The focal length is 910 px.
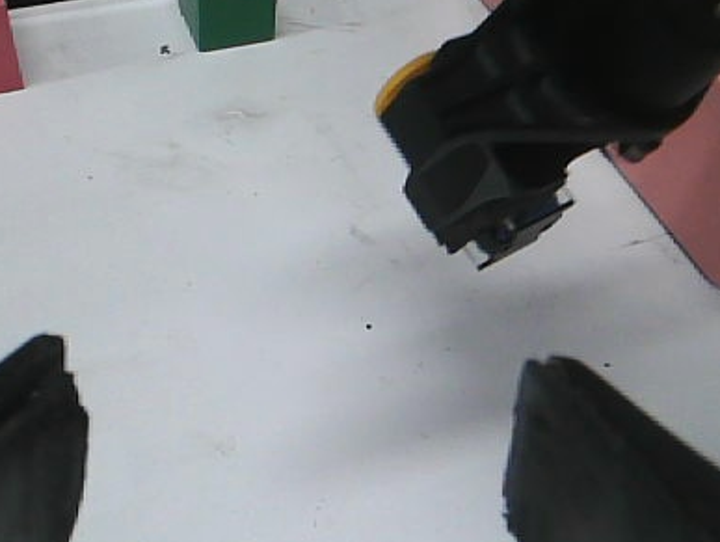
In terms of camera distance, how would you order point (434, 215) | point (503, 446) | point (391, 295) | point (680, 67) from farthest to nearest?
point (391, 295)
point (503, 446)
point (434, 215)
point (680, 67)

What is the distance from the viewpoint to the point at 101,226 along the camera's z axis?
0.452 m

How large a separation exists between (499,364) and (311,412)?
93 millimetres

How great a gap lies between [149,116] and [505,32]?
289 millimetres

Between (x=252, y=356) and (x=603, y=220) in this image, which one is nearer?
(x=252, y=356)

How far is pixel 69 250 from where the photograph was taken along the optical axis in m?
0.441

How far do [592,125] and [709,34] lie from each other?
1.51 inches

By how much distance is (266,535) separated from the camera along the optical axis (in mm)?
376

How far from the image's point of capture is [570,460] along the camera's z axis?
10.1cm

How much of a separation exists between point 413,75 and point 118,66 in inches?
12.44

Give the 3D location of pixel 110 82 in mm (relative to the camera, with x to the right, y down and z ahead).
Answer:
(-142, -107, 509)

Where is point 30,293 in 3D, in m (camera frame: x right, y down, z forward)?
(-0.155, 0.010, 0.425)

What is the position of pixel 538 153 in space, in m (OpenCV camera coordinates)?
(0.054, -0.036, 0.277)

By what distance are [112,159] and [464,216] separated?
23.9 centimetres

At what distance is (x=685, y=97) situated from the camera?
26.6 cm

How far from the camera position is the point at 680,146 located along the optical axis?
18.13 inches

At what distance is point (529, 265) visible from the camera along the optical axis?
47.3 centimetres

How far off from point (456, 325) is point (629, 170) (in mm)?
142

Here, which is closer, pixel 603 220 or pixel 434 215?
pixel 434 215

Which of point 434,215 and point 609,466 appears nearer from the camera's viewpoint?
point 609,466

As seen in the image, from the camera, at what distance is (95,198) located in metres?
0.462

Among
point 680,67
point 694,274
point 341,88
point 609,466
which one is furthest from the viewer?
point 341,88

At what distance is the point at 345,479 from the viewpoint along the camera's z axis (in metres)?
0.394
